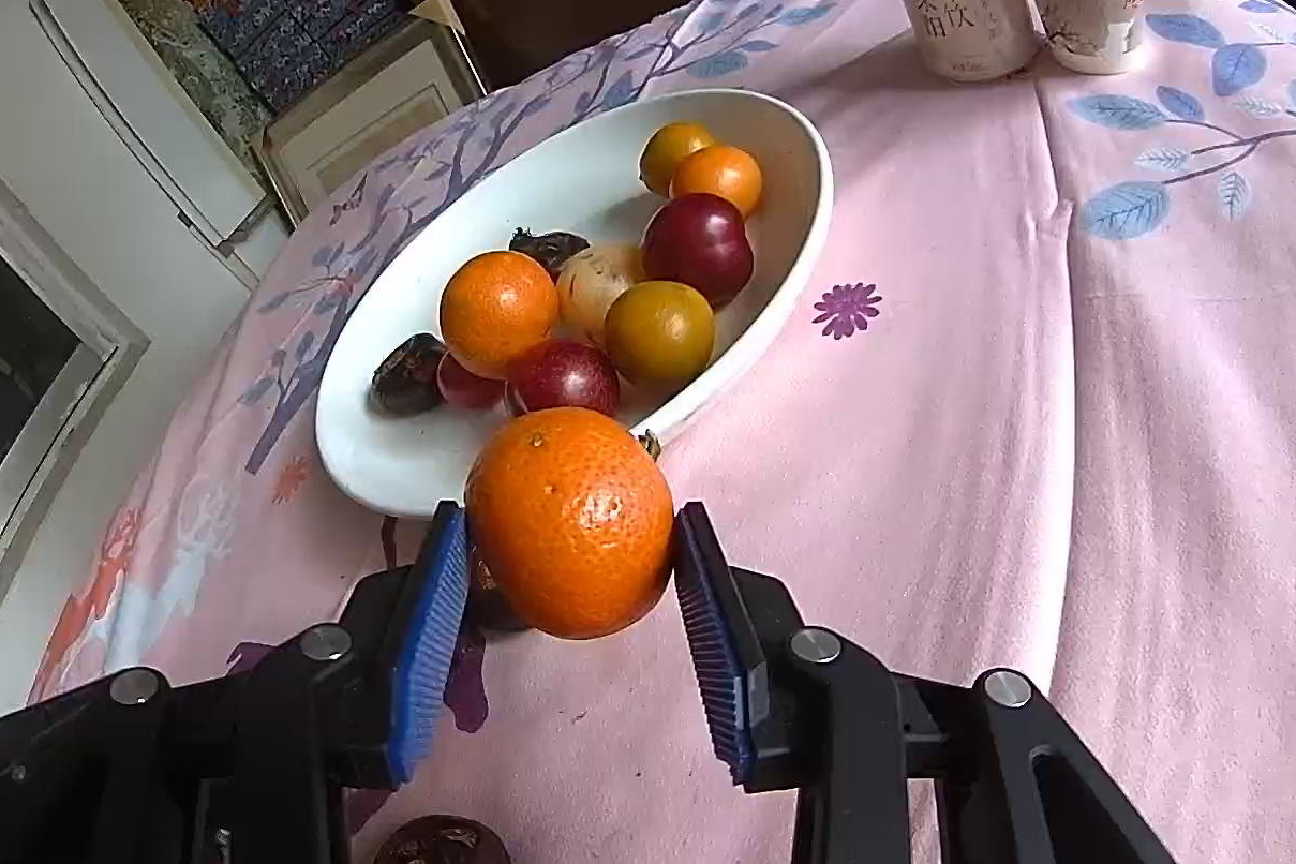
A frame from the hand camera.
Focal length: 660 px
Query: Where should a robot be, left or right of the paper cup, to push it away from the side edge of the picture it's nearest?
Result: Right
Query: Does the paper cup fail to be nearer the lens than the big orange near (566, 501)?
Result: Yes
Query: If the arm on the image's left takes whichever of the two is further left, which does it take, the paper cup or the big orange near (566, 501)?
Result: The big orange
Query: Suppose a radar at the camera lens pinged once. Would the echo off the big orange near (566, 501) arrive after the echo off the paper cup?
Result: No
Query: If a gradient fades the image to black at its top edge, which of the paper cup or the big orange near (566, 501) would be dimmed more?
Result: The paper cup
